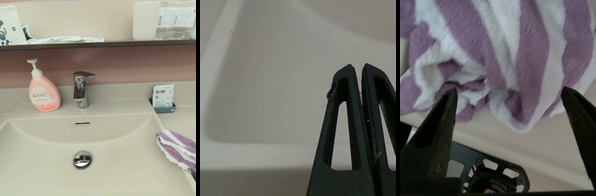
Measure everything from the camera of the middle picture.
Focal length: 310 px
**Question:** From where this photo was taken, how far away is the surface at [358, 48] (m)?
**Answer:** approximately 0.426 m

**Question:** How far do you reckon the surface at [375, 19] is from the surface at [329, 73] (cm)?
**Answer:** approximately 12.6 cm

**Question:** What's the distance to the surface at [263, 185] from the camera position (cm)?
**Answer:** approximately 14.3 cm

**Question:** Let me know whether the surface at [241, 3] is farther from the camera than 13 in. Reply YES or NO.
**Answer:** NO

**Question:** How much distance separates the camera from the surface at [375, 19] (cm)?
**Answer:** approximately 42.4 cm

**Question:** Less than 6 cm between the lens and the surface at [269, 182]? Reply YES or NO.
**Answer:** NO

